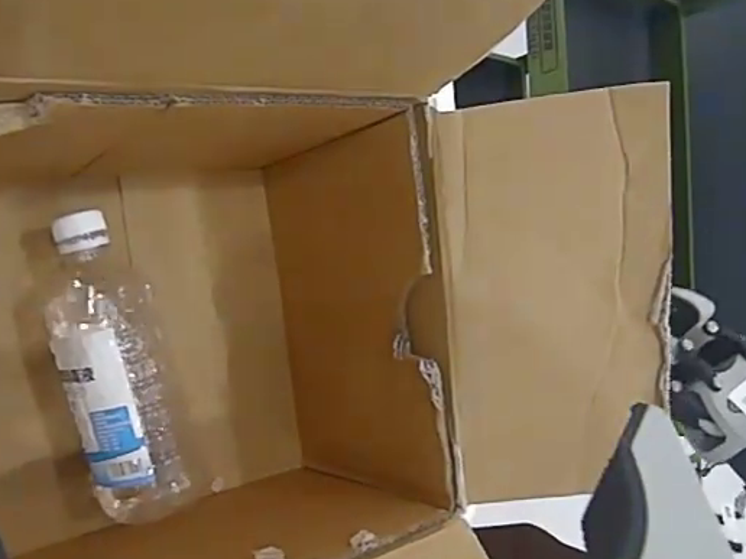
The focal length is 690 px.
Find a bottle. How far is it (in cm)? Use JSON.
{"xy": [100, 319], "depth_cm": 38.0}
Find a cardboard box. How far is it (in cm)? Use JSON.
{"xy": [9, 2], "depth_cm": 21.2}
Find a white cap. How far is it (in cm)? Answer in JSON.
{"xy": [74, 234], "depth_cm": 38.4}
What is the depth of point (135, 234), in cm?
44.6
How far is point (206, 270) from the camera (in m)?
0.48
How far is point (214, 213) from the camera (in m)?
0.48
